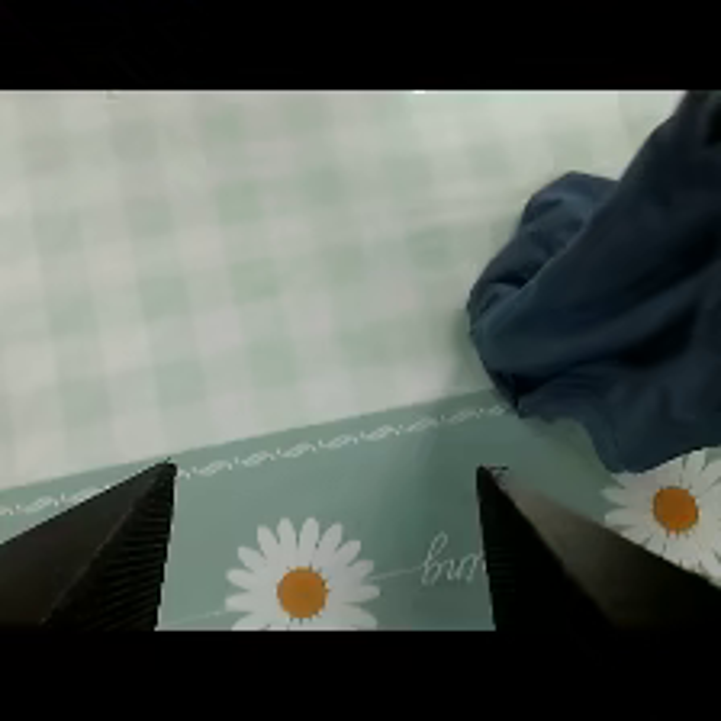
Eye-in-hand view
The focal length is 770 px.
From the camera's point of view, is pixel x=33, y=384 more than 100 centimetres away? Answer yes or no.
no
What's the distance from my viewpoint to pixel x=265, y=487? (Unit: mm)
613 millimetres
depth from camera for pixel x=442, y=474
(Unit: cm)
62.3 centimetres
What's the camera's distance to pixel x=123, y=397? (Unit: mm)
625 millimetres
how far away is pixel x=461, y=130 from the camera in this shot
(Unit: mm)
704 millimetres
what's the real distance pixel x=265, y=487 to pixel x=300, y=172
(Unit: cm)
27.8 centimetres
